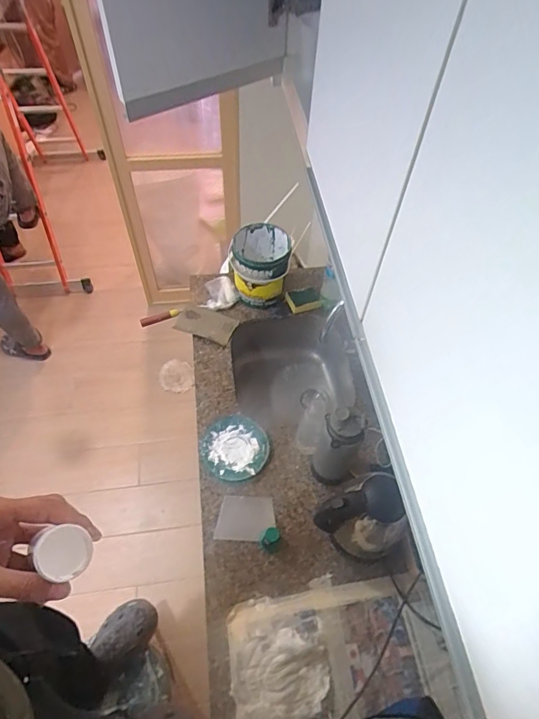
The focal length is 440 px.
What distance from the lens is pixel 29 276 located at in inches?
101.14

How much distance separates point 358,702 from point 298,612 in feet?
0.590

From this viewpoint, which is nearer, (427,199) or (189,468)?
(427,199)

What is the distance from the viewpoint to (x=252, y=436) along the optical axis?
44.70 inches

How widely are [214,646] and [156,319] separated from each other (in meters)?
0.864

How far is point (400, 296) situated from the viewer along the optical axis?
93.0 centimetres

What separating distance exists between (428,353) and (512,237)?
0.921ft

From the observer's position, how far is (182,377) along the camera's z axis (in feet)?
7.452

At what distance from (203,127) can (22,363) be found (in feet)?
5.175

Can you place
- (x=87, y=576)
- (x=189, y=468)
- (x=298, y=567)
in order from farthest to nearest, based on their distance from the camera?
(x=189, y=468) → (x=87, y=576) → (x=298, y=567)

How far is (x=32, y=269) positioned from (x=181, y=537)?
1746 mm

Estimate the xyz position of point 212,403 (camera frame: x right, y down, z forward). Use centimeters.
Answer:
(-15.6, 12.1, 120.3)

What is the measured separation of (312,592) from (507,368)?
0.630 m

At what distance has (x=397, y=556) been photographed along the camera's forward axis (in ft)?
3.081

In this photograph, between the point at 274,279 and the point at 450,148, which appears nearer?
the point at 450,148

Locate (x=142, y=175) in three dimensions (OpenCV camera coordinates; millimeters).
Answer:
(-538, -783, 1878)

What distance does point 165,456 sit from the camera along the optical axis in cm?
203.4

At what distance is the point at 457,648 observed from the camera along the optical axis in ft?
1.199

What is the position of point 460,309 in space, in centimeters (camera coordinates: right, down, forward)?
(39.9, -10.4, 92.5)

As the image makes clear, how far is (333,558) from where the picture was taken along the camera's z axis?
99.0 cm

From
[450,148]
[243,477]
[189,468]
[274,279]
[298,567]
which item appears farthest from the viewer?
[189,468]

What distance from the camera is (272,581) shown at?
0.963 m

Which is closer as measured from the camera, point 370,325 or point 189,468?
point 370,325
